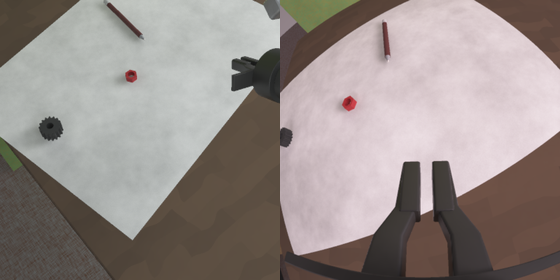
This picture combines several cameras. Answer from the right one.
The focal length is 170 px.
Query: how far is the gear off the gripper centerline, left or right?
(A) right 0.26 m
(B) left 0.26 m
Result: B
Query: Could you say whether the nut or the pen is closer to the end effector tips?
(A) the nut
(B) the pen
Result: A
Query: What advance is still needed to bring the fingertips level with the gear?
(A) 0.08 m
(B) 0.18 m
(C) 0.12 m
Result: C
